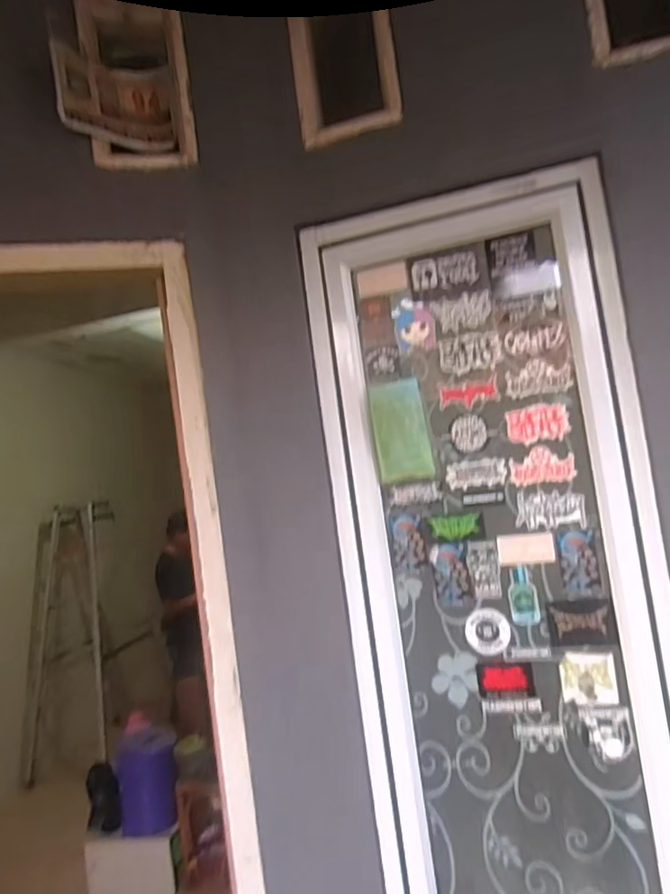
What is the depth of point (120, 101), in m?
1.02
